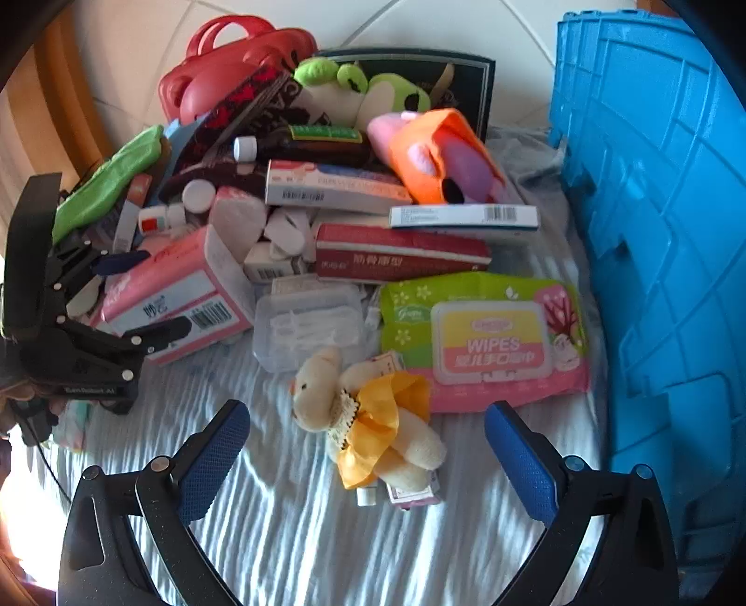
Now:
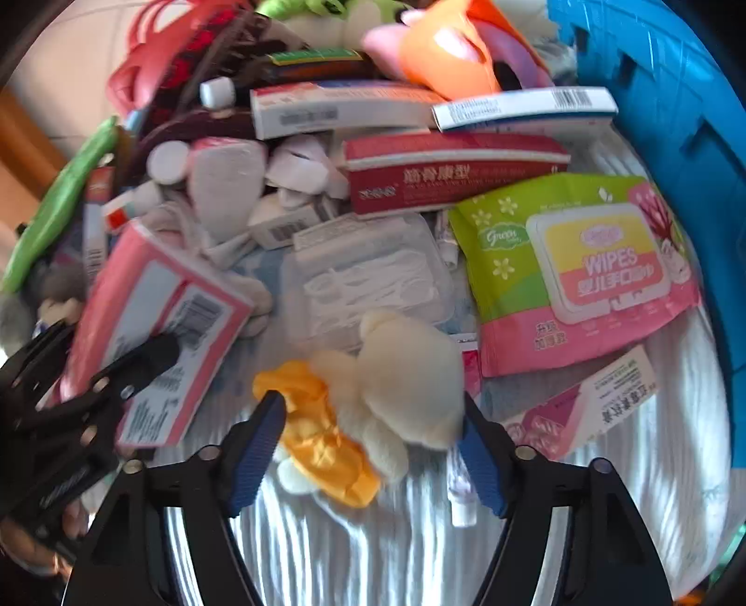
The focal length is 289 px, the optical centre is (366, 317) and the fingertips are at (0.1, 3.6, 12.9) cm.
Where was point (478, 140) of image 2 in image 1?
[414, 239]
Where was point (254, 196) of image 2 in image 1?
[253, 240]
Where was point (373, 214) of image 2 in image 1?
[330, 278]
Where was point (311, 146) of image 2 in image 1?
[300, 215]
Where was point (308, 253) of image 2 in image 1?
[279, 297]
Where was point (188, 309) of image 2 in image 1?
[209, 308]
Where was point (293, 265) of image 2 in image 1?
[267, 303]
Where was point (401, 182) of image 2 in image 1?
[351, 262]
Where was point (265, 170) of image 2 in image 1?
[265, 224]
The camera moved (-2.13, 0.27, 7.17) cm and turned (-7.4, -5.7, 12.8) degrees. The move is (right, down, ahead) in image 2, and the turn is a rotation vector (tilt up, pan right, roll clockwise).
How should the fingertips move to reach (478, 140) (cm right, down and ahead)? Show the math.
In image 1: (414, 239)
Lens distortion: too large to triangulate
Estimated depth ≈ 13.1 cm
Right of the camera ≈ 6.3 cm
Down from the camera ≈ -10.0 cm
Offset = (right, down, depth) - fingertips = (6.3, -10.0, 13.1) - (0.1, 3.6, 12.9) = (6.2, -13.6, 0.2) cm
Would the fingertips close on that exact spot? no
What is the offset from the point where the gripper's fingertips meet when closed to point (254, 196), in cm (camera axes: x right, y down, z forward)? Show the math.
In image 1: (253, 240)
Lens distortion: too large to triangulate
Estimated depth ≈ 17.2 cm
Right of the camera ≈ -7.6 cm
Down from the camera ≈ -8.2 cm
Offset = (right, down, depth) - fingertips = (-7.6, -8.2, 17.2) - (0.1, 3.6, 12.9) = (-7.7, -11.8, 4.3) cm
Would the fingertips close on that exact spot? no
